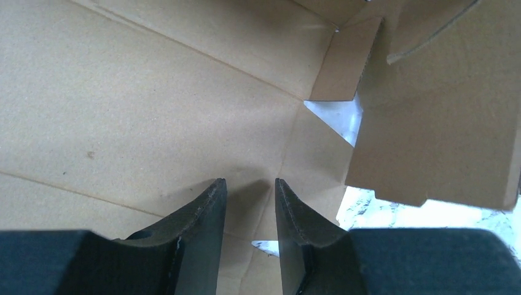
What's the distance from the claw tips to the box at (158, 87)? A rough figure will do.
0.07m
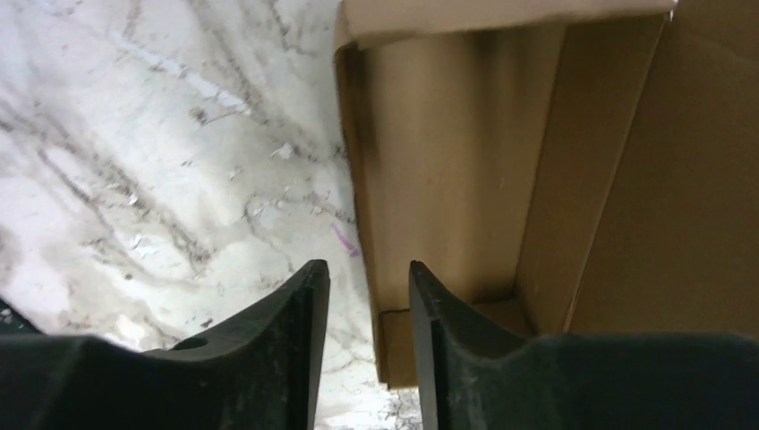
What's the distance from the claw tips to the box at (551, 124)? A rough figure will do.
0.10m
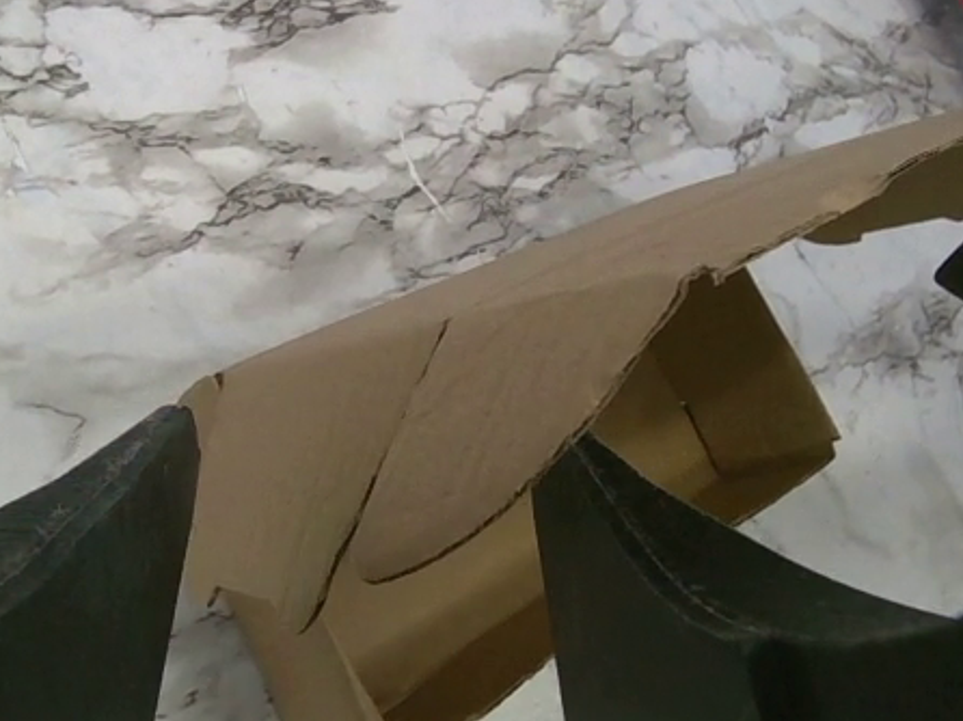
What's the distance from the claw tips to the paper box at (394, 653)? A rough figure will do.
0.13m
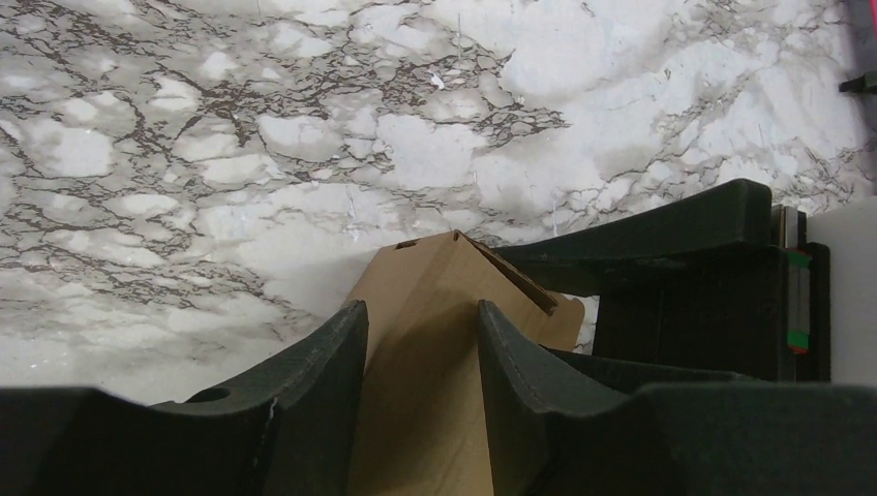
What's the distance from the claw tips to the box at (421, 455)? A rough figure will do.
0.05m
